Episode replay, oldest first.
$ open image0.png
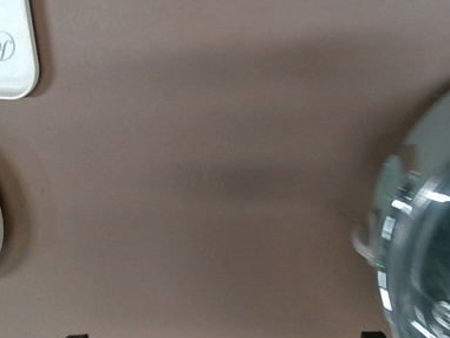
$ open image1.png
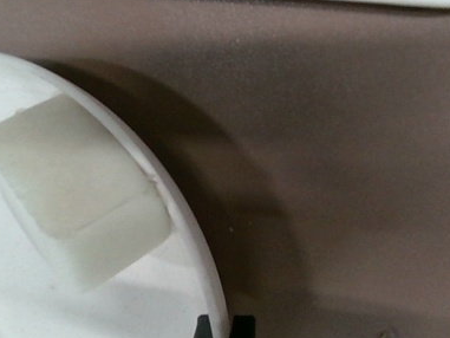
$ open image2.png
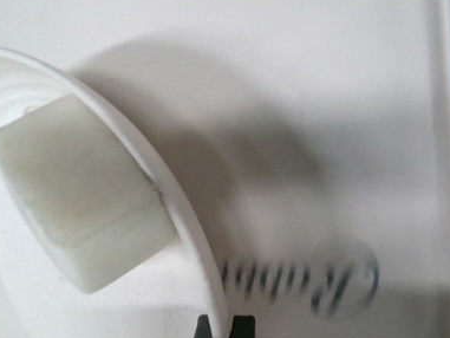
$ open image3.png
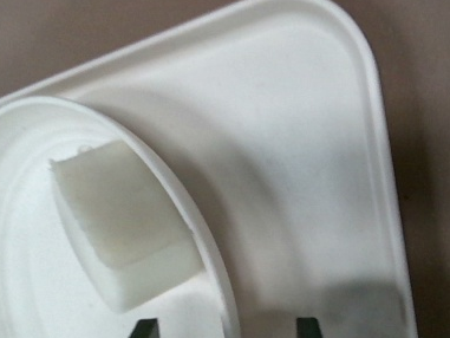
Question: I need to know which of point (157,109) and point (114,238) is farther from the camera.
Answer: point (157,109)

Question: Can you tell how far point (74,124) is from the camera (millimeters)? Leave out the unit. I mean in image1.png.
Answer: 157

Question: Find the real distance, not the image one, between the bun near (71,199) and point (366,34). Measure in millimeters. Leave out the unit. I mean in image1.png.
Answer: 102

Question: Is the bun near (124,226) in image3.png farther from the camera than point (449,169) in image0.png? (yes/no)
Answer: No.

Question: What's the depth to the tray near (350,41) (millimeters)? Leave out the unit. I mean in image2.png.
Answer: 150

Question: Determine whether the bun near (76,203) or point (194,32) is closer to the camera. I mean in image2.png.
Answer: bun near (76,203)

